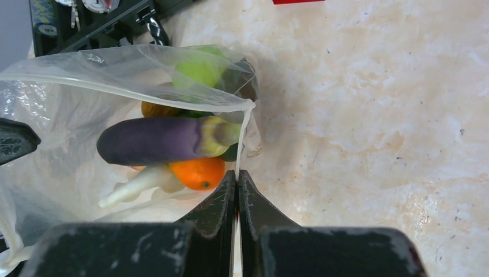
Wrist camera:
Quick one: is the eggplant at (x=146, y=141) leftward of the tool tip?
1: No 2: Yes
2: Yes
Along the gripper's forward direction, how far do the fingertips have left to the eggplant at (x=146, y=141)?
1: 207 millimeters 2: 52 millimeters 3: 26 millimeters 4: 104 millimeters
2: 52 millimeters
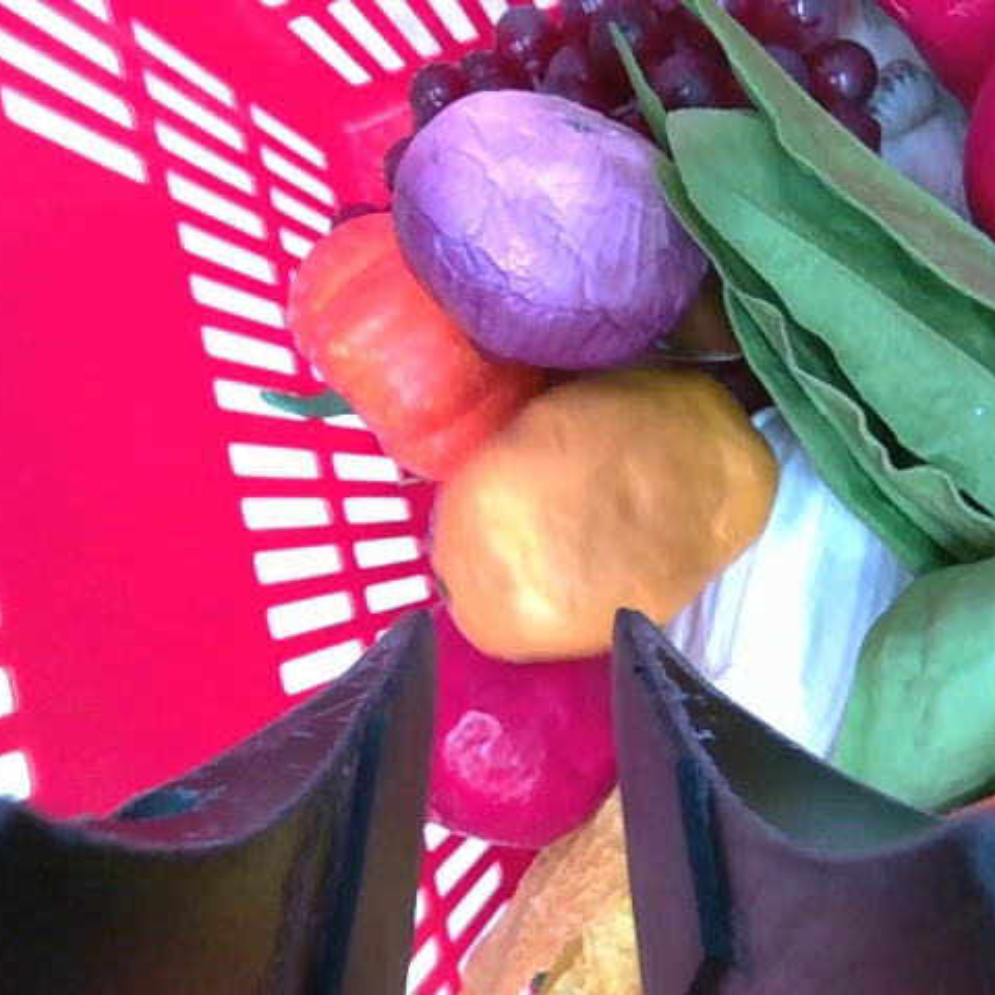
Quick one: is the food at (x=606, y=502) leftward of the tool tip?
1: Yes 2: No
2: No
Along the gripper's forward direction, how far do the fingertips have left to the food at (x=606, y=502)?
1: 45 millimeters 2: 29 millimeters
1: 45 millimeters
